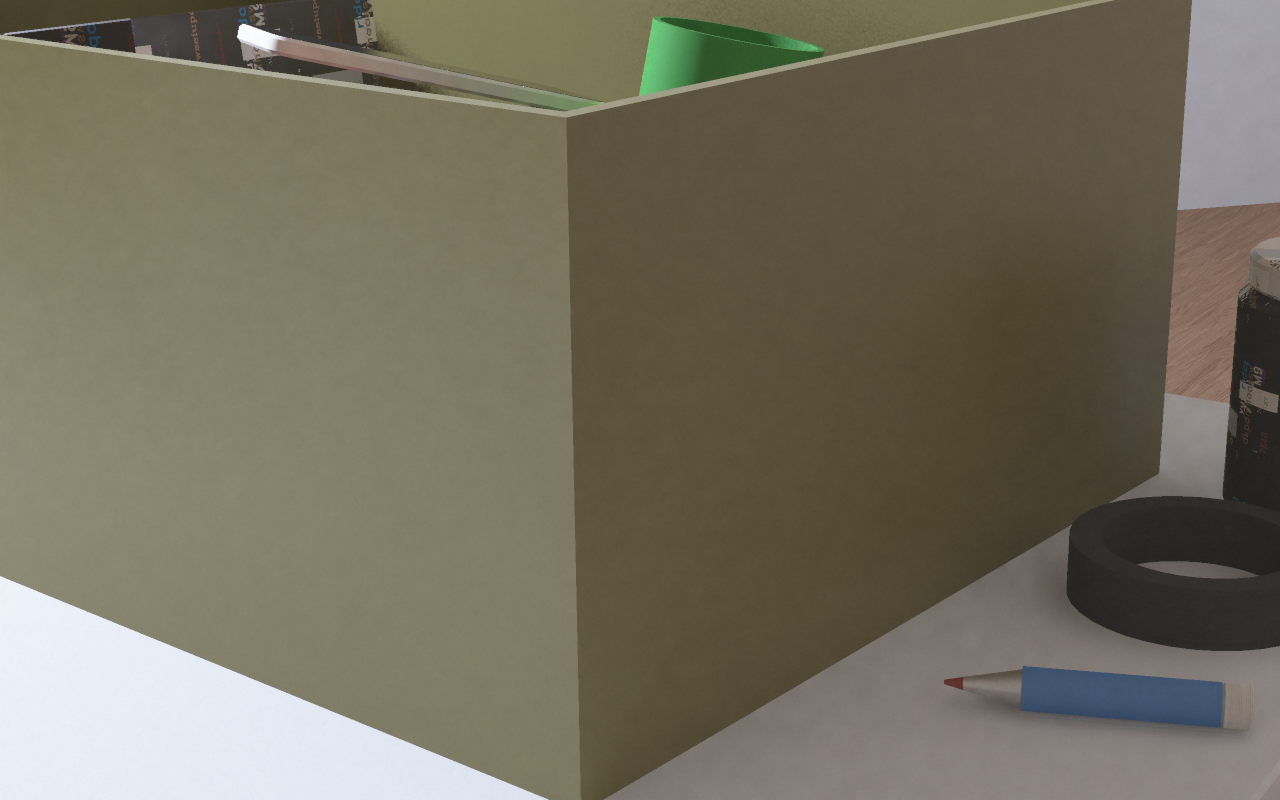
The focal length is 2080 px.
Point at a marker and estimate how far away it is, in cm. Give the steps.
Pixel: (1117, 696)
Opposite edges: (944, 681), (1253, 707)
Span in pixels = sqrt((1253 - 944)**2 + (707 - 681)**2) = 310 px
True span ~ 10.3 cm
Depth = focal length * true span / span in pixels = 2080 * 10.3 / 310 = 69.1 cm
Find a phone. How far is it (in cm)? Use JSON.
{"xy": [411, 69], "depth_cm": 91.1}
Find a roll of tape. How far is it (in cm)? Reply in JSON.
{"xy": [1172, 597], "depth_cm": 76.3}
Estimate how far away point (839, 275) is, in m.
0.71
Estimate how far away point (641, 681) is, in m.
0.67
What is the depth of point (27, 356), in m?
0.79
